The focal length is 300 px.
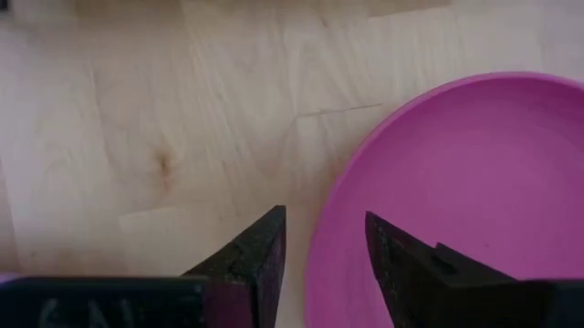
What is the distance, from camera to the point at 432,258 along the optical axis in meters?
0.067

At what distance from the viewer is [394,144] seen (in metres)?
0.143

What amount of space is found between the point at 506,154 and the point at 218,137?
149mm

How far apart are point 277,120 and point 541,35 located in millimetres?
150

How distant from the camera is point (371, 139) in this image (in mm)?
136

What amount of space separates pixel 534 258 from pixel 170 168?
0.194m

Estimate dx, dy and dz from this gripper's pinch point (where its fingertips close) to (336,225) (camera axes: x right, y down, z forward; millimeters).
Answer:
(9, 8, 24)

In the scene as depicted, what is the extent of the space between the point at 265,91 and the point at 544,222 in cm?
16.3

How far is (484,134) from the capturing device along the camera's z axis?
15.0 cm

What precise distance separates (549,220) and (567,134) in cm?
4.6

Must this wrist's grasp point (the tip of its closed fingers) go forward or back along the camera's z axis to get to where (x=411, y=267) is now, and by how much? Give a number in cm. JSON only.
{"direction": "back", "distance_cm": 3.8}

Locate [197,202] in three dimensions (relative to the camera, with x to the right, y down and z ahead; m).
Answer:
(-0.047, 0.018, 0.146)

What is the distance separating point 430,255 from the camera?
6.9 centimetres

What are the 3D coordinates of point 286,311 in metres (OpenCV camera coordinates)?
(-0.004, 0.073, 0.149)

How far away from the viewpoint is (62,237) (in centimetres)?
14.2

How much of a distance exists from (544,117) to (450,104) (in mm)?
50

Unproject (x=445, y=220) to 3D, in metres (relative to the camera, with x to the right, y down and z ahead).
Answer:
(0.079, 0.028, 0.153)

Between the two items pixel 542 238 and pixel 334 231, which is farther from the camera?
pixel 542 238

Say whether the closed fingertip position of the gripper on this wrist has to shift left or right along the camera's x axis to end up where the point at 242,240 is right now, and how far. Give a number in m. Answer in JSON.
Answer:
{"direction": "left", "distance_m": 0.024}

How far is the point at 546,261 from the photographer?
6.06 inches

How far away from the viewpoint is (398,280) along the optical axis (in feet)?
0.258

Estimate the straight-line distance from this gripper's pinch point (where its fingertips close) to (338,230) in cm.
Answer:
2.9

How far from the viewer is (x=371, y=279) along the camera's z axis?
0.140 meters
